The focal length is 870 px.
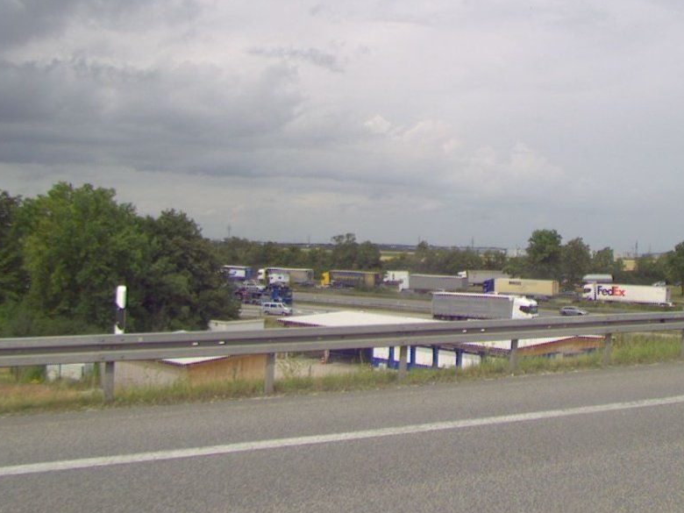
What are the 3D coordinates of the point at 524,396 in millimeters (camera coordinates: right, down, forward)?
(2141, 1565, 9949)

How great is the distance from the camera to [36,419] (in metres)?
9.04

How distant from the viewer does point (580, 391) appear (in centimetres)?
1027

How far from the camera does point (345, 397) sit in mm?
10077

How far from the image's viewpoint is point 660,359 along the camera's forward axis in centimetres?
1430

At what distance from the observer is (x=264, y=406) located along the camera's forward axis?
9.52 metres

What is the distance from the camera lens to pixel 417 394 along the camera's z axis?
10.3m

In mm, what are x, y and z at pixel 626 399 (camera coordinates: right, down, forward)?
(3226, 1547, 9553)

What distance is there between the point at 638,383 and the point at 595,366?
8.60 ft

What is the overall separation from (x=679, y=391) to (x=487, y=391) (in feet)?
7.61

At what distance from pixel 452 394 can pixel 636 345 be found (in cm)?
668

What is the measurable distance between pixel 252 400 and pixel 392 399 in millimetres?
1606

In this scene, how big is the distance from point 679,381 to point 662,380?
0.21 metres

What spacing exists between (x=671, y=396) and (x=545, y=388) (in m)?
1.52

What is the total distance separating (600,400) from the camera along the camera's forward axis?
963 centimetres

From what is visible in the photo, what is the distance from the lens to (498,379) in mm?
11526

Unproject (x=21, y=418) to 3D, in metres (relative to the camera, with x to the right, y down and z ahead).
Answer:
(-3.20, 1.58, 9.11)

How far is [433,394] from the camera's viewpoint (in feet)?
33.8
